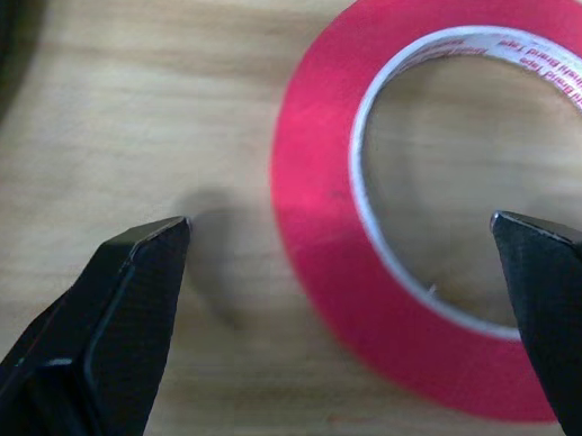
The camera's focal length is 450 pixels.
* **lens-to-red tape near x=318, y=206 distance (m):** 0.103
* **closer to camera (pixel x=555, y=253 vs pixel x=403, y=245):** pixel x=555, y=253
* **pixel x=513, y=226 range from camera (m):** 0.089
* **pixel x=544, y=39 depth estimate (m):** 0.115
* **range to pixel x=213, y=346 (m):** 0.100
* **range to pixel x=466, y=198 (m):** 0.113
